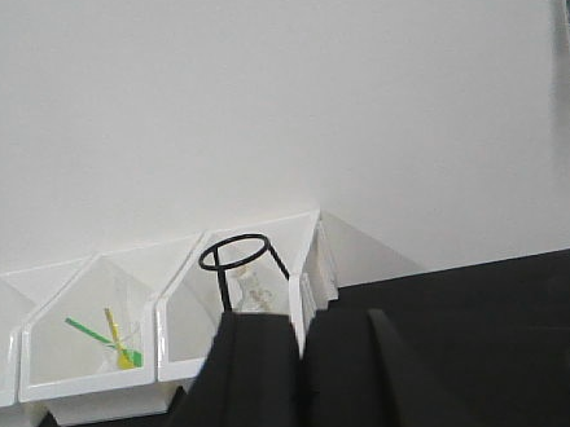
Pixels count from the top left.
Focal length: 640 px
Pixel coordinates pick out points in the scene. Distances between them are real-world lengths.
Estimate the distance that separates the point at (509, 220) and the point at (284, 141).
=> 11.4 inches
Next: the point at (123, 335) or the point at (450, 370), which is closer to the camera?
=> the point at (450, 370)
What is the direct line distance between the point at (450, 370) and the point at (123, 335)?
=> 16.4 inches
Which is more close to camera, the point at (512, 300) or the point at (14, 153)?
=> the point at (512, 300)
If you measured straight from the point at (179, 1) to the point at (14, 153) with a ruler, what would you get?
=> 11.9 inches
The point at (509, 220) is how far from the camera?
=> 30.4 inches
